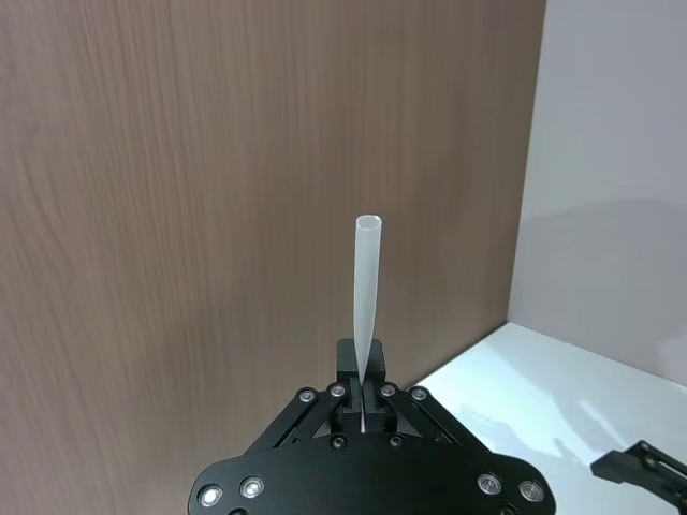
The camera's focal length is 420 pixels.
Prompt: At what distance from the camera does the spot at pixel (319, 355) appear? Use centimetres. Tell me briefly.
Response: 48.0 cm, roughly.

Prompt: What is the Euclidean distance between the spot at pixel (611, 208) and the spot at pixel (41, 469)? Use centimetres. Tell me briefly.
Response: Approximately 73.4 cm.

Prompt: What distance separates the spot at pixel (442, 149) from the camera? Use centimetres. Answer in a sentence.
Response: Its depth is about 53.6 cm.

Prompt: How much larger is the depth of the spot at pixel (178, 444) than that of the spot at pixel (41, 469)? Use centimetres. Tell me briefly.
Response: Around 7.6 cm deeper.

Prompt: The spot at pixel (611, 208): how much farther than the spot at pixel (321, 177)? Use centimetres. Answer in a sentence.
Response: The spot at pixel (611, 208) is 20.7 cm farther back.

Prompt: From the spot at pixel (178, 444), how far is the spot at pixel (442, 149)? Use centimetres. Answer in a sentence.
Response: My estimate is 44.2 cm.

